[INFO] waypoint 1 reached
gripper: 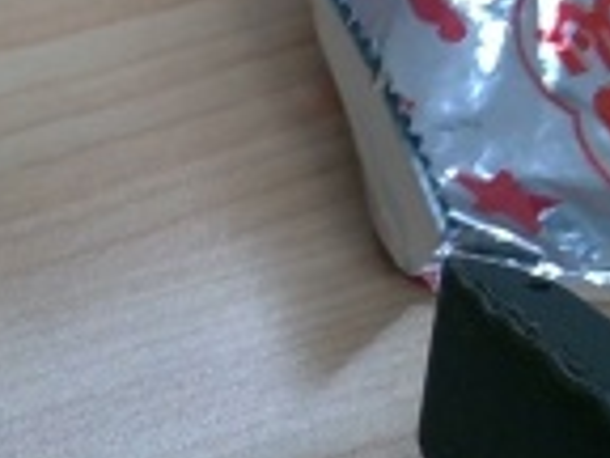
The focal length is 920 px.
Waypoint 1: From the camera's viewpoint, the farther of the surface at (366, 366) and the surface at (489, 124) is the surface at (489, 124).
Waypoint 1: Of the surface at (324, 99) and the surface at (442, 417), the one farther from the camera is the surface at (324, 99).
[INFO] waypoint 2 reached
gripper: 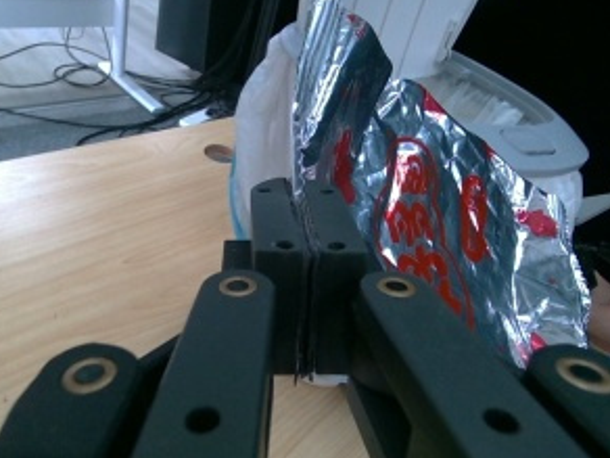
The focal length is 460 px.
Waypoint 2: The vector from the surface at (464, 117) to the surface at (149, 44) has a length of 248.5 cm.
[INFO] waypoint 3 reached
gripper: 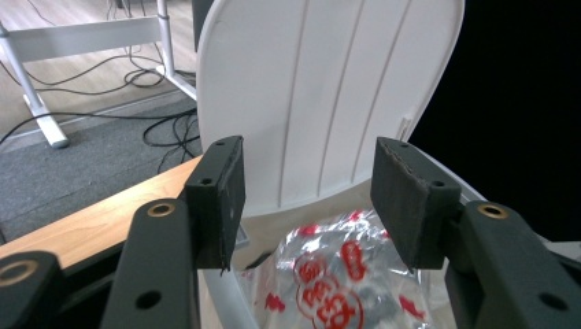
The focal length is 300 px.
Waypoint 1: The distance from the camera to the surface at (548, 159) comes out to 15.9 cm.
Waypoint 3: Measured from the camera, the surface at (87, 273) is 7.0 cm away.
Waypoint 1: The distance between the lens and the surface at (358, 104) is 13.1 cm.
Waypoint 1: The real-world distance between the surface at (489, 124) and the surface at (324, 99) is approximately 2.7 cm.
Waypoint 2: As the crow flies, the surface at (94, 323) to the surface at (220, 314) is 35.4 cm.
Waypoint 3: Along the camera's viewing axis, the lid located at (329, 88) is 16.6 cm out.
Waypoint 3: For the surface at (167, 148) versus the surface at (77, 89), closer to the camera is the surface at (167, 148).
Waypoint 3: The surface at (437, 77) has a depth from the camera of 20.1 cm.
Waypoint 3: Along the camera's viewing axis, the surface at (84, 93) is 169.1 cm out.
